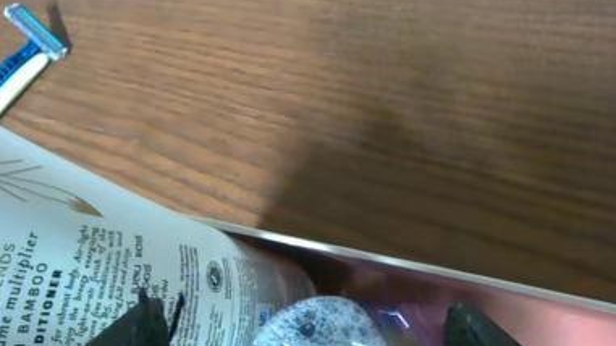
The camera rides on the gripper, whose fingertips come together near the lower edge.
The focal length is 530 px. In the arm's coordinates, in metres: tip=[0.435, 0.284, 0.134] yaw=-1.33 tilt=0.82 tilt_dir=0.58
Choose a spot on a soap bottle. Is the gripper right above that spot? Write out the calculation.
Soap bottle: at (312, 345)
Going straight down, the gripper lands at: (359, 340)
Offset right in the image ~ -0.012 m
Offset up in the image ~ -0.001 m
Image right, in the arm's axes = (cos(yaw), sin(yaw)) = (cos(-1.33), sin(-1.33)) = (0.238, -0.971)
Image up, in the arm's axes = (-sin(yaw), cos(yaw)) = (0.971, 0.238)
Move = offset right * image right + offset up * image up = -0.012 * (0.238, -0.971) + (-0.001) * (0.971, 0.238) = (-0.004, 0.011) m
Goal = tip + move = (0.435, 0.284) + (-0.004, 0.011) = (0.431, 0.295) m
Length of the move = sqrt((-0.004)**2 + 0.011**2) = 0.012 m
Lined up (within 0.02 m)? 0.012 < 0.02, so yes
